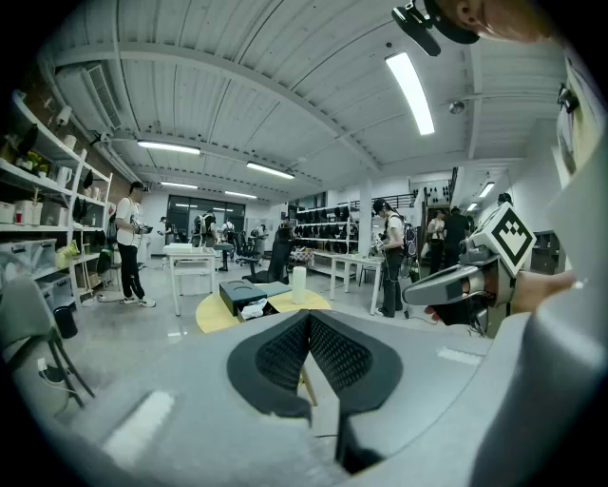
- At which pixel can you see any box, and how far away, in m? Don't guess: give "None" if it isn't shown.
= column 250, row 297, 0.53 metres
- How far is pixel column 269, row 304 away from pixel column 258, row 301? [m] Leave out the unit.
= 0.05
